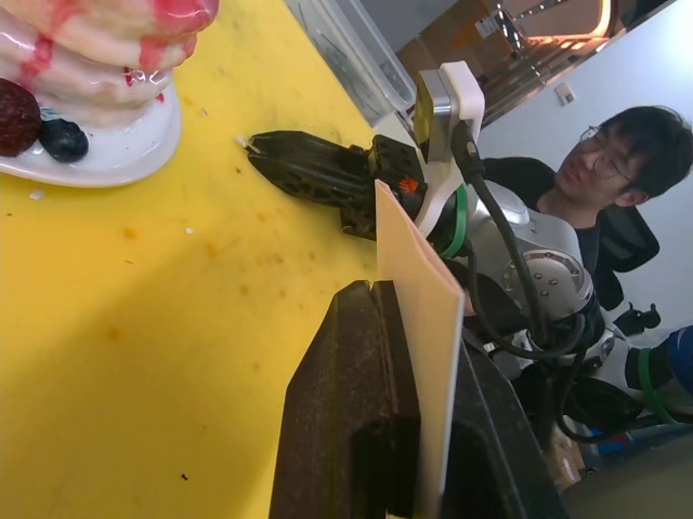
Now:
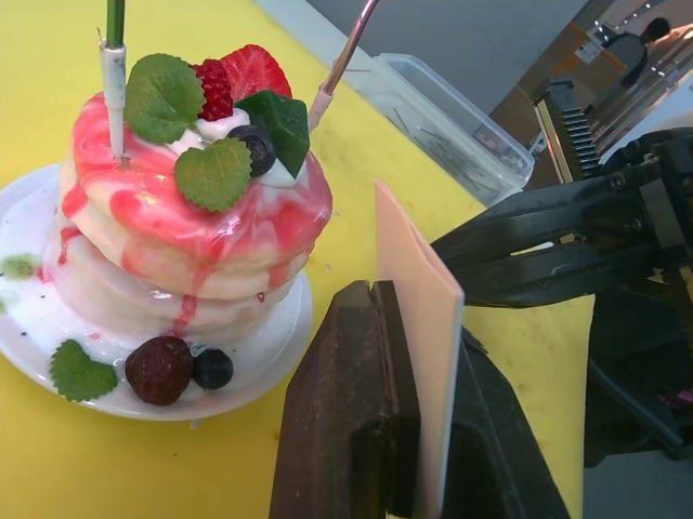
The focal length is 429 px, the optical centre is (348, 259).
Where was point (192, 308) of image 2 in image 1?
[46, 56]
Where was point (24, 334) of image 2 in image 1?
out of view
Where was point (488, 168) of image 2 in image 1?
[376, 89]
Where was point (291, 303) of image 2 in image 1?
[161, 118]
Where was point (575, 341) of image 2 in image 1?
hidden
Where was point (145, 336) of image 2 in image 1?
out of view
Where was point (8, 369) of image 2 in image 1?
out of view
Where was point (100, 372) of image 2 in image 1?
out of view
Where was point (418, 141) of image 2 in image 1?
[316, 43]
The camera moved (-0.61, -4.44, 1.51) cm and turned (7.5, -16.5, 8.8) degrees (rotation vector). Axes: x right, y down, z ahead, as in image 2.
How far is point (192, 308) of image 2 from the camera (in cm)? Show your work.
Match in image 1: (46, 56)
Lens distortion: small
With the camera's turn undone = (46, 56) rotated by (-7.5, 16.5, -8.8) degrees = (193, 175)
Shift in y = 175 - 308 = -133 px
Pixels from centre = 175 - 259 = -84 px
Depth = (focal length * move down - pixels from centre * move ahead) / shift = (429 * (-4.44) - (-84) * 1.51) / (-133) = (-1904.76 - (-126.84)) / (-133) = -1777.92 / (-133) = 13.4 cm
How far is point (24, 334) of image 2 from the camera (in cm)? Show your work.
Match in image 1: out of view, so can't triangulate
Depth by eye ~ 12.4 cm
